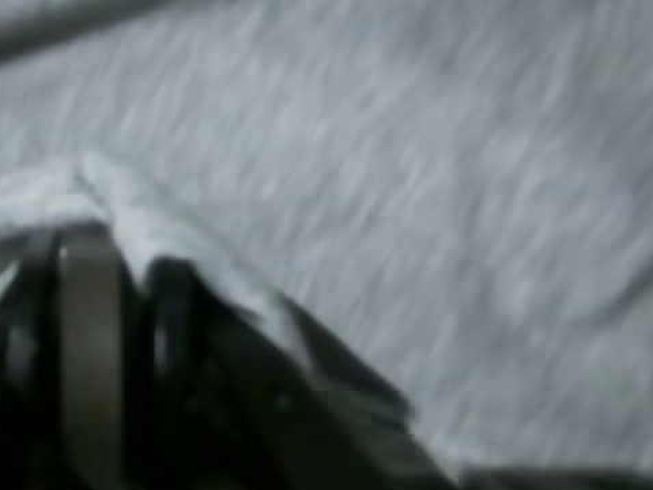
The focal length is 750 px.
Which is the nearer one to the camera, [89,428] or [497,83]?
[89,428]

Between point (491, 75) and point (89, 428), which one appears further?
point (491, 75)

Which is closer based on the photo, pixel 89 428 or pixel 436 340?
pixel 89 428

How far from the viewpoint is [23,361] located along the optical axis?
0.084m

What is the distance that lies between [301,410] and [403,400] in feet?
0.350

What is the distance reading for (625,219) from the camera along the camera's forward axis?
192mm

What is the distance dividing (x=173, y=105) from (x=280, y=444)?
0.149 m

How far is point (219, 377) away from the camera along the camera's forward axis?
90mm

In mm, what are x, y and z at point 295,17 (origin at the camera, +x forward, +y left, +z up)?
(210, 10, 60)

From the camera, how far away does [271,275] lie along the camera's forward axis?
7.65 inches

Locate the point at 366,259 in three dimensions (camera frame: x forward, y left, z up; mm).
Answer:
(194, -9, -4)

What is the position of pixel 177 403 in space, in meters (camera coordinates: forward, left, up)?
(0.090, 0.018, -0.019)

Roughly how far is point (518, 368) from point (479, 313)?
0.049 ft

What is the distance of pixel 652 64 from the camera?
199 mm

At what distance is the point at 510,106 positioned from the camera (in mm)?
200

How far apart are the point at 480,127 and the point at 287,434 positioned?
136 mm

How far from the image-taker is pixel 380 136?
201mm

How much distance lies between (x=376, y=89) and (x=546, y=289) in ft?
0.208

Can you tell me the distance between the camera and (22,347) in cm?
8.5

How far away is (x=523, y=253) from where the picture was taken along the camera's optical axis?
0.192 meters
